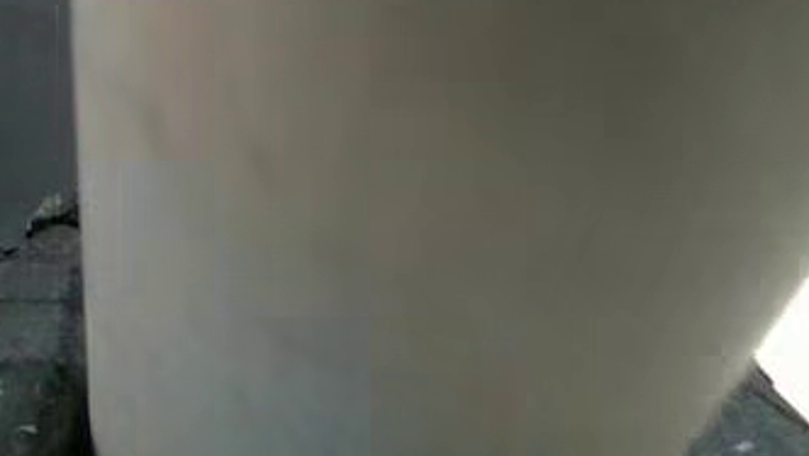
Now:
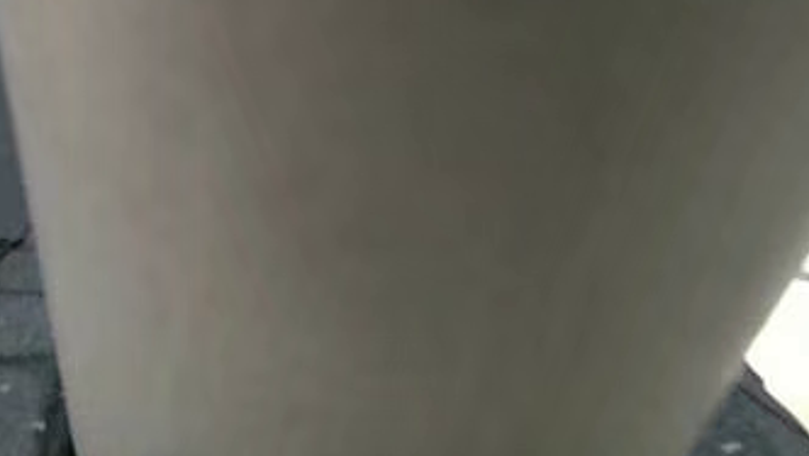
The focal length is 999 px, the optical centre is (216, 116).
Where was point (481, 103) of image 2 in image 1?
out of view
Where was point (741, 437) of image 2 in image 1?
on the gripper
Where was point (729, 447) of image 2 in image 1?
on the gripper
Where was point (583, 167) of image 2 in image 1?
out of view
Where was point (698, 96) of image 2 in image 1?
out of view
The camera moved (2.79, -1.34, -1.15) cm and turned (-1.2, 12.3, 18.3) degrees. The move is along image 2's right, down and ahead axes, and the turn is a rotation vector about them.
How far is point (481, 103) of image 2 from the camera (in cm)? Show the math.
Match in image 1: out of view, so can't triangulate
Estimated depth: about 4.8 cm
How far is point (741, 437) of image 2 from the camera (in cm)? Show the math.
Match in image 1: it moves with the camera, so can't triangulate
Estimated depth: about 6.5 cm
